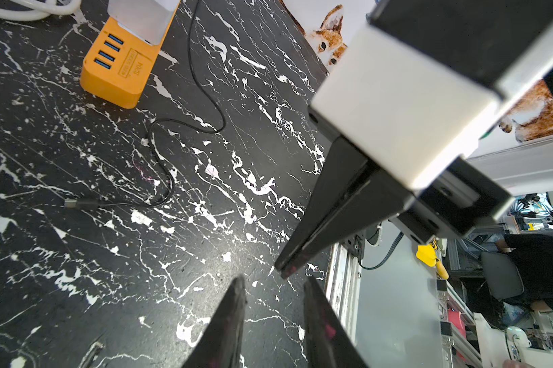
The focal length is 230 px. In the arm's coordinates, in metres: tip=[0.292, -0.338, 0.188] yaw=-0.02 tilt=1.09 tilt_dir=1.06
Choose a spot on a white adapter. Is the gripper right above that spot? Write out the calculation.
White adapter: pixel (142, 1)
Where the gripper would land: (153, 279)
Gap right in the image ≈ -0.074 m
Gap up in the image ≈ 0.219 m
Image right, in the arm's axes = (cos(yaw), sin(yaw)) = (cos(-0.02), sin(-0.02)) = (1.000, -0.020)
Image up, in the arm's axes = (-sin(yaw), cos(yaw)) = (0.020, 1.000)
Move = gap right × image right + gap up × image up = -0.074 × (1.000, -0.020) + 0.219 × (0.020, 1.000) = (-0.070, 0.220) m
New position = tip + move = (0.292, -0.338) + (-0.070, 0.220) = (0.222, -0.118) m
Length of the move = √((-0.070)² + 0.220²) = 0.231 m
Lined up (within 0.02 m)? 0.231 ≥ 0.02, so no
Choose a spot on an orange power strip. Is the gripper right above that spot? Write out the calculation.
Orange power strip: pixel (113, 69)
Where the gripper would land: (153, 279)
Gap right in the image ≈ -0.078 m
Gap up in the image ≈ 0.169 m
Image right, in the arm's axes = (cos(yaw), sin(yaw)) = (cos(-0.02), sin(-0.02)) = (1.000, -0.020)
Image up, in the arm's axes = (-sin(yaw), cos(yaw)) = (0.020, 1.000)
Move = gap right × image right + gap up × image up = -0.078 × (1.000, -0.020) + 0.169 × (0.020, 1.000) = (-0.075, 0.171) m
New position = tip + move = (0.292, -0.338) + (-0.075, 0.171) = (0.217, -0.167) m
Length of the move = √((-0.075)² + 0.171²) = 0.187 m
Lined up (within 0.02 m)? 0.187 ≥ 0.02, so no
